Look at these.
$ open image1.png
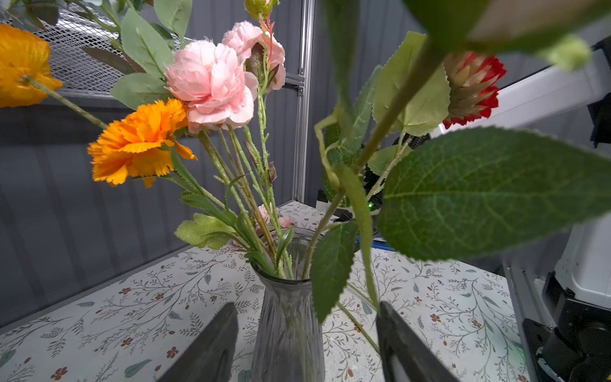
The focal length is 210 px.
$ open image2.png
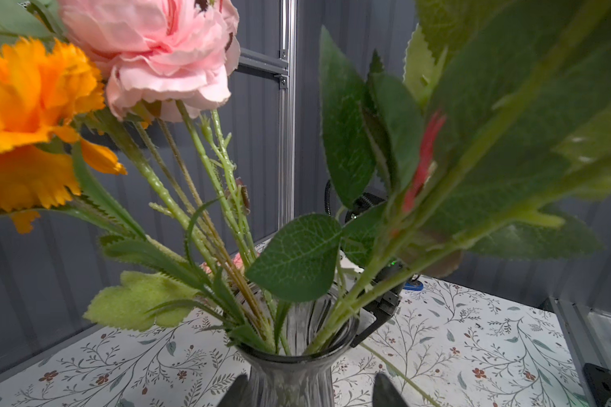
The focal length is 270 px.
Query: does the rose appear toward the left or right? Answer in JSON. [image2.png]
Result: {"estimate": "left"}
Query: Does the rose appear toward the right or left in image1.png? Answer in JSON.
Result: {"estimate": "left"}
